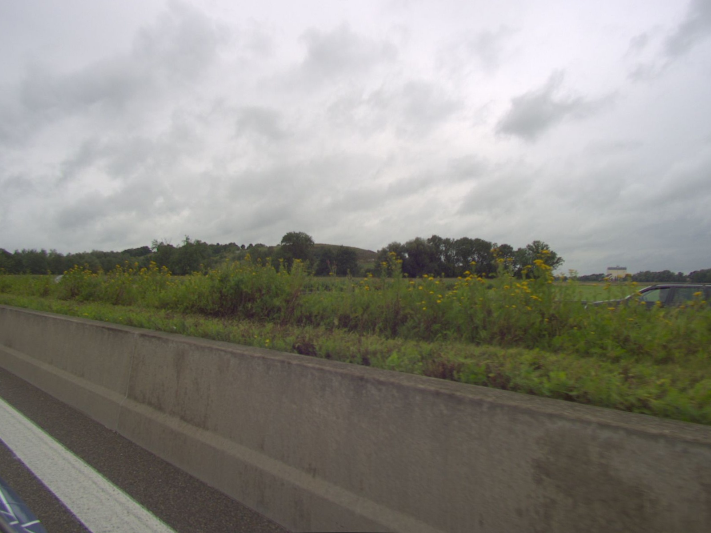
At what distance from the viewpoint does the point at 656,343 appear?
325 centimetres

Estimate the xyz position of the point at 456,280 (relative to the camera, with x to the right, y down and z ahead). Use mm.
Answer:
(1041, 144, 4609)

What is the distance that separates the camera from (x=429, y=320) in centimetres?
452

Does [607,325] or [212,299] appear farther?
[212,299]

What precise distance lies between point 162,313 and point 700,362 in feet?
21.6

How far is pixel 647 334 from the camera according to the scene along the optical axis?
3438mm

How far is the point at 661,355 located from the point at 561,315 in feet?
2.28

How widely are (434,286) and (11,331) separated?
7057 mm

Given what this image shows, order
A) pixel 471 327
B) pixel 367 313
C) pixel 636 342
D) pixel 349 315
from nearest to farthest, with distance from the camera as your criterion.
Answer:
pixel 636 342, pixel 471 327, pixel 367 313, pixel 349 315

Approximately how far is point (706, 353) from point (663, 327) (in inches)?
20.4

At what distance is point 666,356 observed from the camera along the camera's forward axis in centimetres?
293

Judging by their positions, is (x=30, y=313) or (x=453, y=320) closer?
(x=453, y=320)

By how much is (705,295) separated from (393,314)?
2.65 metres

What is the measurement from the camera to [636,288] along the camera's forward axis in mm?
3916

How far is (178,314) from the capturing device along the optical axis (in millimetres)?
6826

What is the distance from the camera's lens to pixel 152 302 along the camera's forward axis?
7773 millimetres

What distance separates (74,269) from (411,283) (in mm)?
9418

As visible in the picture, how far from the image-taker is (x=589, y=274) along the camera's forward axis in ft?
12.5

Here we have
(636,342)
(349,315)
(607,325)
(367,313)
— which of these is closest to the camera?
(636,342)

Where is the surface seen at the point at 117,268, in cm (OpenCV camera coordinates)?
(-580, 5, 1065)

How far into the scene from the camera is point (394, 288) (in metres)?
4.77

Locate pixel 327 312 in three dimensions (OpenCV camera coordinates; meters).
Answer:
(-0.33, 0.53, 5.18)

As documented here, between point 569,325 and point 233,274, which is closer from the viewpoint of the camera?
point 569,325
